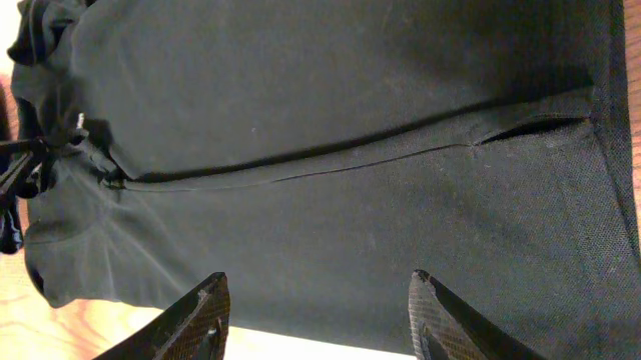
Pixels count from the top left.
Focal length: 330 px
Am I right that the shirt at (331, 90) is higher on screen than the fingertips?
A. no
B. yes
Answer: B
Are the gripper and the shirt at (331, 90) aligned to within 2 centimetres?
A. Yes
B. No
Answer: B
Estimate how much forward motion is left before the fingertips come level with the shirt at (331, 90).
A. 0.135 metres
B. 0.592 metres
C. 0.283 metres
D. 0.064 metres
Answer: A
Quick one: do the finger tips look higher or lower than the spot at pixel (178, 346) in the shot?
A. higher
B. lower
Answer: A
